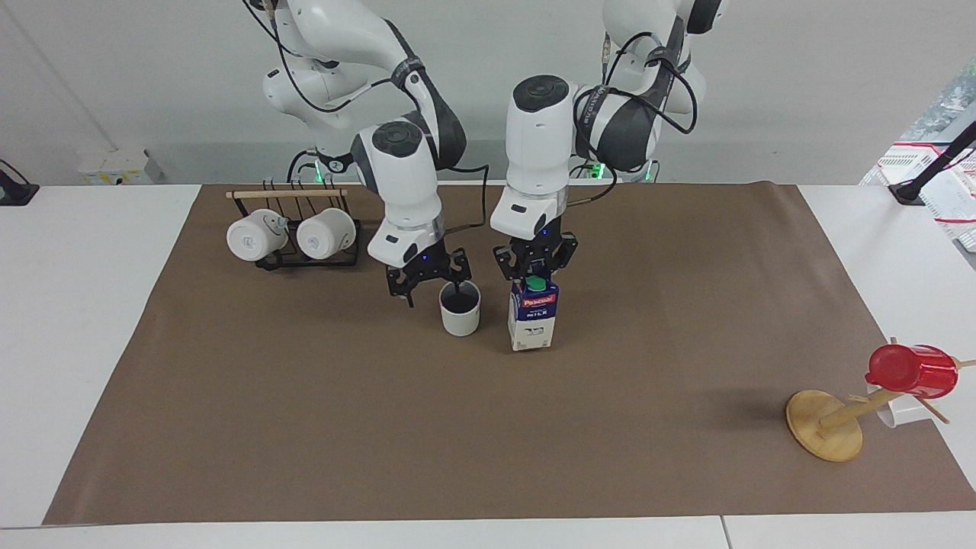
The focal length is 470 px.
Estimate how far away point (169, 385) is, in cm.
90.3
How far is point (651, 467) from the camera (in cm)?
83.5
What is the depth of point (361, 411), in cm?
88.2
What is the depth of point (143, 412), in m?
0.872
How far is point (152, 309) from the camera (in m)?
1.001
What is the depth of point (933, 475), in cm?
84.2
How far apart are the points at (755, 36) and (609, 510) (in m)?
1.623
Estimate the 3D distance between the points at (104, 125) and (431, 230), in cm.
175.7
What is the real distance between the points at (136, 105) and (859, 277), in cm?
231.3
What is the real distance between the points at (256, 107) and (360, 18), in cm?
124.3
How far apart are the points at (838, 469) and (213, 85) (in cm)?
206.2
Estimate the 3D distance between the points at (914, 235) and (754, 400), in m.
0.709
